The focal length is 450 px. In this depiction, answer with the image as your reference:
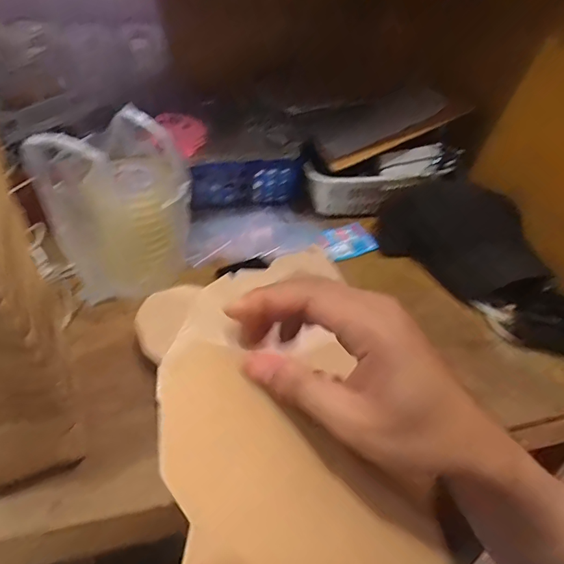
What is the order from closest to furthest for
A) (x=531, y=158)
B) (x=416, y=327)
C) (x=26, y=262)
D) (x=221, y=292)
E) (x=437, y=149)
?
(x=416, y=327) → (x=26, y=262) → (x=531, y=158) → (x=221, y=292) → (x=437, y=149)

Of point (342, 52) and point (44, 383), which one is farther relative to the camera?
point (342, 52)

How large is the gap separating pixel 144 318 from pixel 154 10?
0.572m

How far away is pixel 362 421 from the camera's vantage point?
0.724 feet

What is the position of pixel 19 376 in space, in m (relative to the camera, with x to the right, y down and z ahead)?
(-0.178, 0.064, 0.303)

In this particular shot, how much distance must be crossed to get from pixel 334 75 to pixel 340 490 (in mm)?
661

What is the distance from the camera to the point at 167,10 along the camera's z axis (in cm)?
76.0

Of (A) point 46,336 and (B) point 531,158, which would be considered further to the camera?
(B) point 531,158

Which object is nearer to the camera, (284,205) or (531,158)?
(531,158)

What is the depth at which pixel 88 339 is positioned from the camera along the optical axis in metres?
0.492

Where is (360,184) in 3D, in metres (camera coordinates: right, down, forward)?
(0.125, -0.153, 0.706)

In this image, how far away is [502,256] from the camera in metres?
0.677

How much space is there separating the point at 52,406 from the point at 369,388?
0.822 ft

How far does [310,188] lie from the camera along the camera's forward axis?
2.403 feet

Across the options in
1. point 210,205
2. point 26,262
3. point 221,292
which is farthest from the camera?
point 210,205

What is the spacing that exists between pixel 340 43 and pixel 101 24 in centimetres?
41.8

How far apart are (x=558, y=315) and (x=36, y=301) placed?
60.5cm

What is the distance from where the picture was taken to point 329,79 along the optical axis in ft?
2.431

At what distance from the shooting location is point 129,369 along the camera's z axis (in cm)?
45.7

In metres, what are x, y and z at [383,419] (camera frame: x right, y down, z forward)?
(0.049, 0.067, 0.217)

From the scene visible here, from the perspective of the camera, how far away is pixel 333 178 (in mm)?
710

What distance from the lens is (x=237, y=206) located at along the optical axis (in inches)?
30.05

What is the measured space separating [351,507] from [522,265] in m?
0.545
